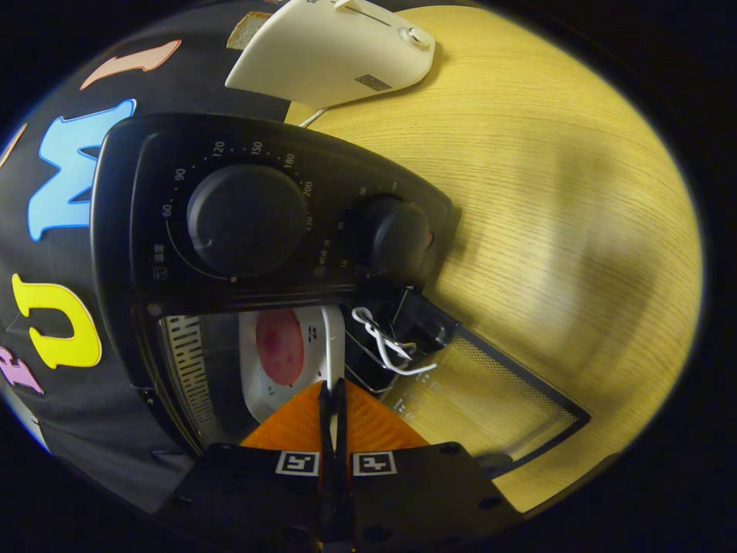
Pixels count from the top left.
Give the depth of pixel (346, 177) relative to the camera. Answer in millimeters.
91 mm
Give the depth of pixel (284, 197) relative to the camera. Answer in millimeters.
72 mm
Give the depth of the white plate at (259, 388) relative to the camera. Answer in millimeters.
199 mm
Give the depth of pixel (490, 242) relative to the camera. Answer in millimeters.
141 mm
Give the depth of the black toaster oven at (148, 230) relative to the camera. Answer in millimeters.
52 mm
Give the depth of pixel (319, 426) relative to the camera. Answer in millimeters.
88 mm
